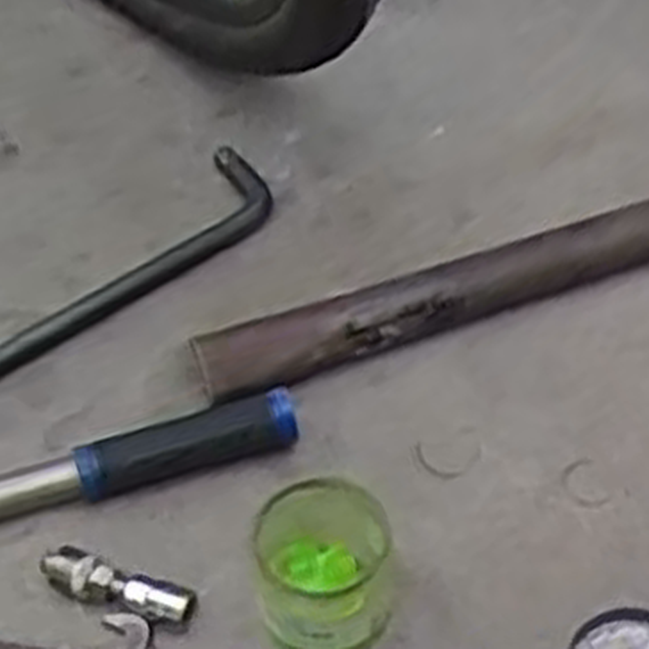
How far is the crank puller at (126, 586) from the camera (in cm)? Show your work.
Edges: (40, 559), (192, 615)
Actual size ≈ 7.8 cm
Size in pixels = √((192 − 40)² + (615 − 559)²) = 162 px
Focal length ≈ 1280 px
Distance = focal length × actual size / size in pixels = 1280 × 7.8 / 162 = 61.6 cm
